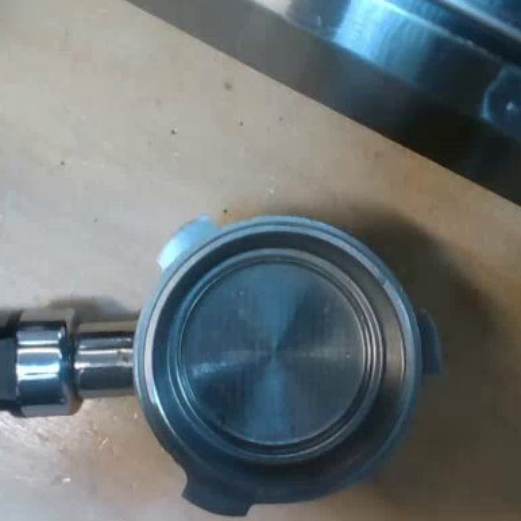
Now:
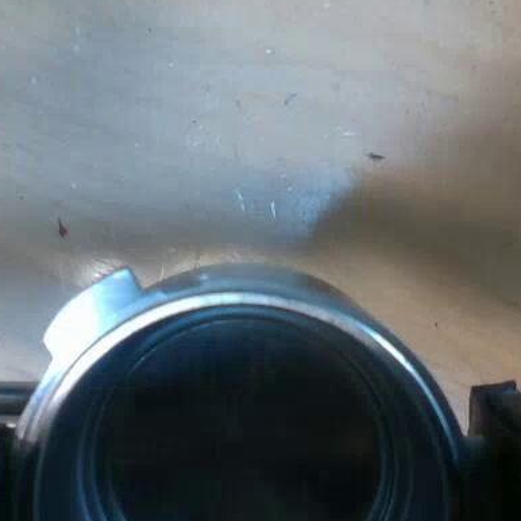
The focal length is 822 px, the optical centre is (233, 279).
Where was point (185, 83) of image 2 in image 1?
[123, 288]
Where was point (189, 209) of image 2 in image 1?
[96, 431]
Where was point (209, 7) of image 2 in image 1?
[169, 214]
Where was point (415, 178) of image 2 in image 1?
hidden
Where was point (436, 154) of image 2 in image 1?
hidden
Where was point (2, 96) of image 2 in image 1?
out of view
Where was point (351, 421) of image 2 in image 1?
moved
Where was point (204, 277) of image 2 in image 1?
moved
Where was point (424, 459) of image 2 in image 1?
on the gripper
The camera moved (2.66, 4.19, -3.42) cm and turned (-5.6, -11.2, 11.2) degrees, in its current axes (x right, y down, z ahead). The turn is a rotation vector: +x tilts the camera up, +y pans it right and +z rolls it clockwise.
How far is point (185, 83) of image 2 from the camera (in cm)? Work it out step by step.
Match in image 1: (123, 288)
Lens distortion: small
With the camera's turn undone = (123, 288) rotated by (5.6, 11.2, -11.2) degrees = (279, 213)
Parallax in y = 213 − 83 = 130 px
Pixels from centre = 213 − 279 = -66 px
Depth = (focal length × move down − pixels from centre × move ahead) / parallax = (822 × 4.19 − (-66) × (-3.42)) / 130 = (3444.18 − 225.72) / 130 = 3218.46 / 130 = 24.8 cm
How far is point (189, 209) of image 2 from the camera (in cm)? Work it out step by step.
Match in image 1: (96, 431)
Lens distortion: small
With the camera's turn undone = (96, 431) rotated by (5.6, 11.2, -11.2) degrees = (281, 356)
Parallax in y = 356 − 209 = 147 px
Pixels from centre = 356 − 279 = 77 px
Depth = (focal length × move down − pixels from centre × move ahead) / parallax = (822 × 4.19 − 77 × (-3.42)) / 147 = (3444.18 − (-263.34)) / 147 = 3707.52 / 147 = 25.2 cm
